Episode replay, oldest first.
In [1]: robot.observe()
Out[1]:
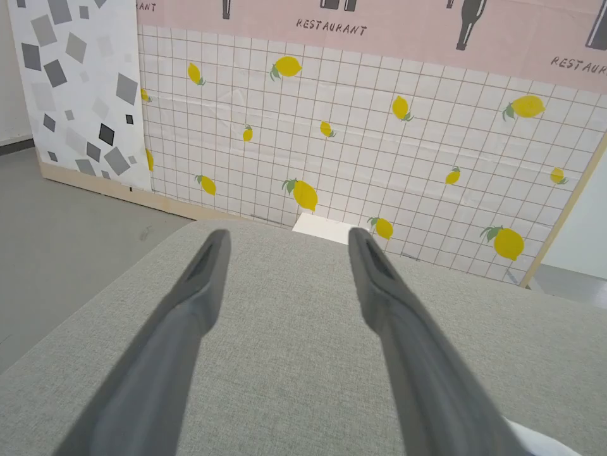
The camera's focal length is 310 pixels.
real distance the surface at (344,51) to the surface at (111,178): 91.9 centimetres
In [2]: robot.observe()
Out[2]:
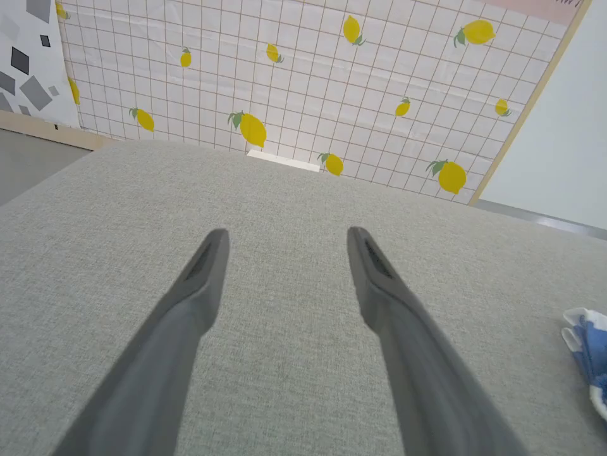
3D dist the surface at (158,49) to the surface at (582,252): 94.6 centimetres
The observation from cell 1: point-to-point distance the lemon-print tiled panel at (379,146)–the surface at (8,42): 161.4 centimetres
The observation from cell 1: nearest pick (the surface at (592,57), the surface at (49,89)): the surface at (592,57)
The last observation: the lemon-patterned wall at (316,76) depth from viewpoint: 77.5 centimetres
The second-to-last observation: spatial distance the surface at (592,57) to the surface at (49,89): 153.0 centimetres
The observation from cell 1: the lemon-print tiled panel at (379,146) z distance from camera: 84.4 centimetres
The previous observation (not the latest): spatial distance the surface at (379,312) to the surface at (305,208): 89.5 centimetres
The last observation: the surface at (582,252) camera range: 37.5 centimetres
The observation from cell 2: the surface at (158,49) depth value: 76.0 centimetres
